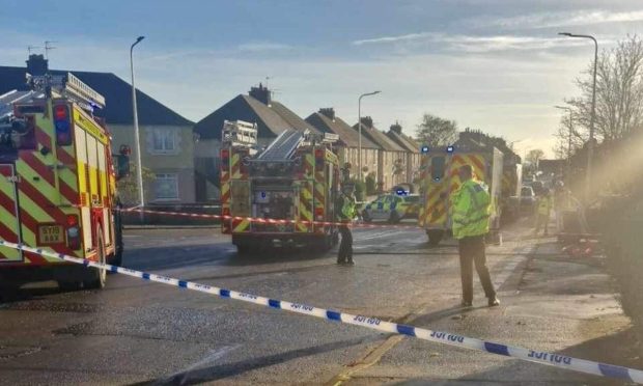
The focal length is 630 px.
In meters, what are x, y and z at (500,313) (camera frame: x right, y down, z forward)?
(2.09, 1.41, 7.36)

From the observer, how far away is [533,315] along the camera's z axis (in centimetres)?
721

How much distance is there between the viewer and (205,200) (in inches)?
1863

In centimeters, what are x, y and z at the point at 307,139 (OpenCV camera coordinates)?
(-35, -132, 1558)

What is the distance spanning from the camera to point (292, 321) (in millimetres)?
7129

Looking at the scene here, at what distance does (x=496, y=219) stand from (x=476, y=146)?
2.38 meters

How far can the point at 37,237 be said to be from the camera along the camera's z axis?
8.28 meters

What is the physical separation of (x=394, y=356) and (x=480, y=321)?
1824 millimetres

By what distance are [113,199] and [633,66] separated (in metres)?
28.8

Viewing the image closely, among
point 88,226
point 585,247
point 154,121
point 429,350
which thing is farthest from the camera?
point 154,121

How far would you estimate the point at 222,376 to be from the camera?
5.14 meters

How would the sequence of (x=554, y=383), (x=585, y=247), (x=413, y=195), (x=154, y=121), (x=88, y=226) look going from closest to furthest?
(x=554, y=383) < (x=88, y=226) < (x=585, y=247) < (x=413, y=195) < (x=154, y=121)

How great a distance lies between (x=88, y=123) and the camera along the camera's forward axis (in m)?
9.27

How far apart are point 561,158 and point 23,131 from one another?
54840 mm

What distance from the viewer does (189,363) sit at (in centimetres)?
550

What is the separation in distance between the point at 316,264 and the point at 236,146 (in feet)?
12.1

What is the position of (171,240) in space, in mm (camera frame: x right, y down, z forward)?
(-4497, 1416, 18953)

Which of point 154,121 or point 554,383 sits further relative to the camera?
point 154,121

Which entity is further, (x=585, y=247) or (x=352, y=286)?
(x=585, y=247)

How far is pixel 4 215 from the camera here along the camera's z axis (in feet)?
27.0

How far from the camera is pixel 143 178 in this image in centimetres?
3500

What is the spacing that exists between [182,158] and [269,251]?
1166 inches

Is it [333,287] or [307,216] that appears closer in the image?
[333,287]
